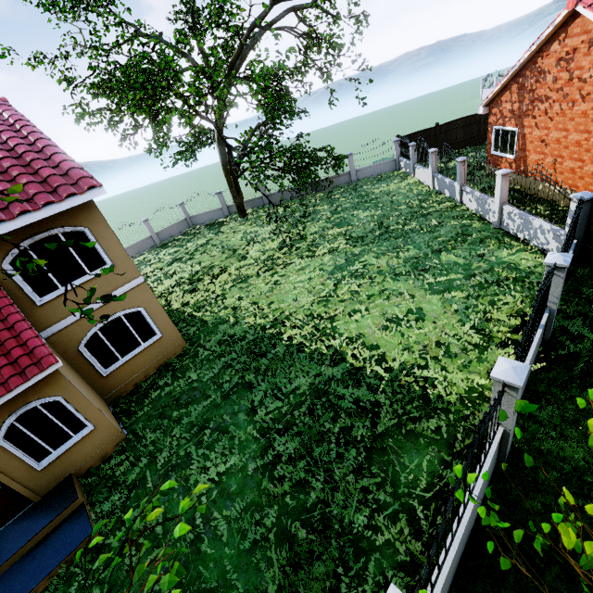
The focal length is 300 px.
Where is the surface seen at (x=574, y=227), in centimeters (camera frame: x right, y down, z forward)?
(775, -192, 825)

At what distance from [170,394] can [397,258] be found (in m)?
10.4

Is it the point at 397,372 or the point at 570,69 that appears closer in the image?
the point at 397,372

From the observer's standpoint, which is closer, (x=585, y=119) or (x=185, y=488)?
(x=185, y=488)

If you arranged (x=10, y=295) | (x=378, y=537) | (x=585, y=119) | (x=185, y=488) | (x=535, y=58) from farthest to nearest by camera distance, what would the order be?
1. (x=535, y=58)
2. (x=585, y=119)
3. (x=10, y=295)
4. (x=185, y=488)
5. (x=378, y=537)

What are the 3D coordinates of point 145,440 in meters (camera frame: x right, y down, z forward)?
(-4.30, 4.12, 8.47)

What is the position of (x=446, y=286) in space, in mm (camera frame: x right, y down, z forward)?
(5386, -350, 10672)

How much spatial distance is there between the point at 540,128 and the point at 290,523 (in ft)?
57.0

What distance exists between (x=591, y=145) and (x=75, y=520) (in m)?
19.7

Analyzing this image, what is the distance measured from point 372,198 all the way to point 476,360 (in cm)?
1502

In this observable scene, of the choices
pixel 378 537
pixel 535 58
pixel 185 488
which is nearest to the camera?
pixel 378 537

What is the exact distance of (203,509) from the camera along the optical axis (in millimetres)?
2250

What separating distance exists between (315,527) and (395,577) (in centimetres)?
159

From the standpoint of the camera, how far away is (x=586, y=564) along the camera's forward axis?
190cm

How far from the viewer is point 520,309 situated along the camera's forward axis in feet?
28.2

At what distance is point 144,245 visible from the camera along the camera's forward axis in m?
25.1

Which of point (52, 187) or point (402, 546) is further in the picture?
point (52, 187)

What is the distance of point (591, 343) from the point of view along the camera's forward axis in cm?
737

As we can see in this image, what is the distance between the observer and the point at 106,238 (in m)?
9.16

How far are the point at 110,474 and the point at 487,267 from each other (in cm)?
1362

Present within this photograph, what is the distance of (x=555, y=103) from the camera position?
11.8m

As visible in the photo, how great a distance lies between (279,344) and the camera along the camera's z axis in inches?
412

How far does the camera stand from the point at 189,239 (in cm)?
2397
